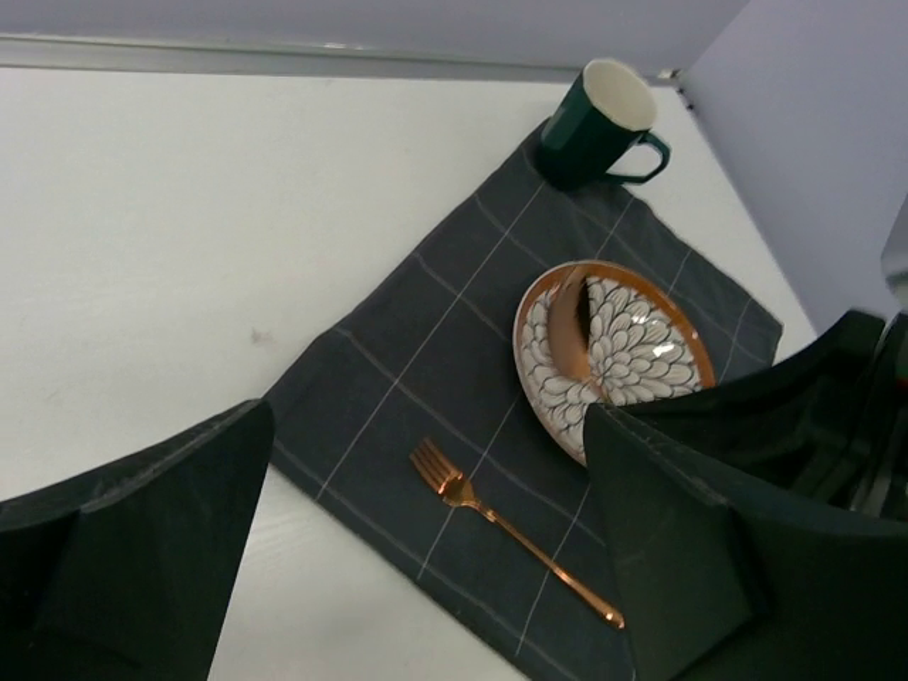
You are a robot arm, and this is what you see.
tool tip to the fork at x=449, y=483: 0.274 m.
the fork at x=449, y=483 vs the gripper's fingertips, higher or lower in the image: Lower.
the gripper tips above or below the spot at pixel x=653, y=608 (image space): Above.
